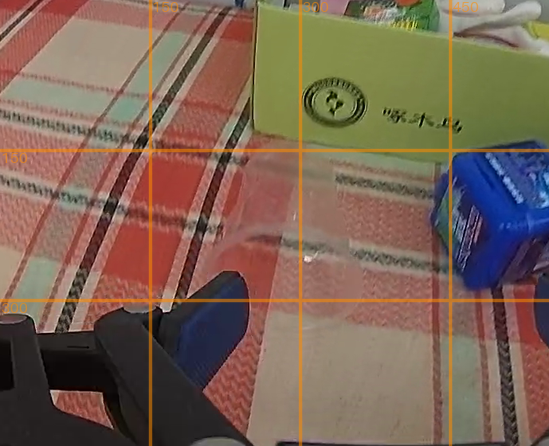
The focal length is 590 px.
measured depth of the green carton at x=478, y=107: 311 mm
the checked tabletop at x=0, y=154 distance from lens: 329 mm
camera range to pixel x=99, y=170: 327 mm
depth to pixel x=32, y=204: 308 mm
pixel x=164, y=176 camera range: 329 mm
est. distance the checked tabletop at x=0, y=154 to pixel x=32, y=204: 48 mm
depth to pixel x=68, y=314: 271 mm
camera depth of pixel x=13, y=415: 72 mm
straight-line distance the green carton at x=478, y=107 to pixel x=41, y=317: 255 mm
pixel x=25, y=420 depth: 70 mm
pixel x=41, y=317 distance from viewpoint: 267 mm
